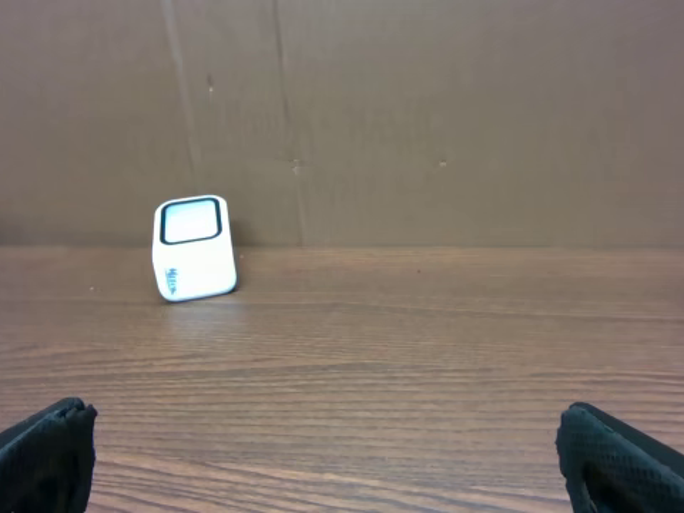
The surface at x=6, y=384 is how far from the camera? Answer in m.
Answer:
0.418
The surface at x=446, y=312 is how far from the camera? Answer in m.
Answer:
0.476
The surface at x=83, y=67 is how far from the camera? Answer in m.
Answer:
0.613
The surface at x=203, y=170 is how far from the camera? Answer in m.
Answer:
0.644
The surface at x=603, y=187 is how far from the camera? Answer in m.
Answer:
0.557
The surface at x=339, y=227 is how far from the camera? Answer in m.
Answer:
0.644
